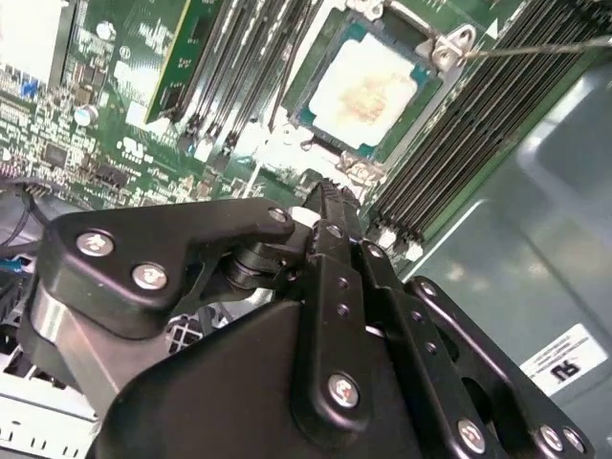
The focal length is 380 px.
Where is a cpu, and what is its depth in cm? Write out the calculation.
Location: (379, 87)
Opposite edges: (334, 136), (391, 50)
Size in pixels = sqrt((391 - 334)**2 + (136 - 50)**2) = 103 px
Real size ~ 4.8 cm
Distance from the camera = focal length * real size / size in pixels = 380 * 4.8 / 103 = 17.7 cm
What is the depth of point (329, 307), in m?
0.08
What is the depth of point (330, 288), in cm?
8.7
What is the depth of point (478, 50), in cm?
18.1
